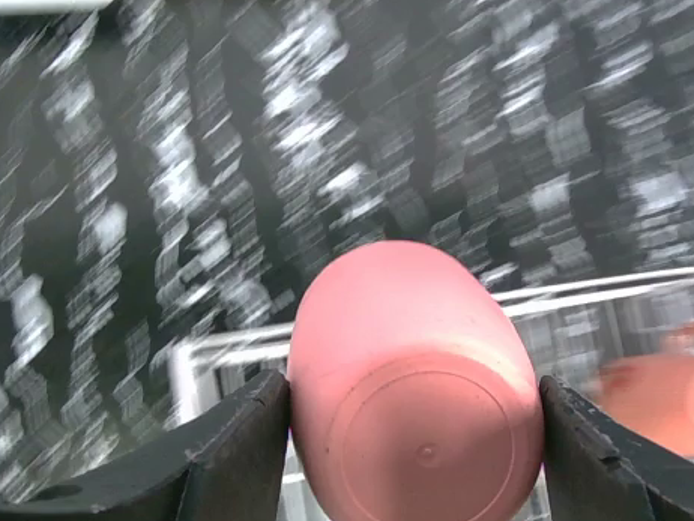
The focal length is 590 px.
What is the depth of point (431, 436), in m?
0.123
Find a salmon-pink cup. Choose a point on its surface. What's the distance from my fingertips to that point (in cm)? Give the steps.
Where the fingertips would meet: at (419, 384), depth ≈ 14.9 cm
Salmon-pink cup: at (416, 409), depth ≈ 12.2 cm
Forward = object depth - fingertip depth = 12.2 - 14.9 = -2.7 cm
Right of the fingertips ≈ 0.0 cm
Down from the fingertips ≈ 0.2 cm
Distance = √(forward² + right² + down²) = √((-2.7)² + 0.0² + 0.2²) = 2.7 cm
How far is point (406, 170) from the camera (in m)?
0.502
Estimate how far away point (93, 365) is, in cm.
40.1
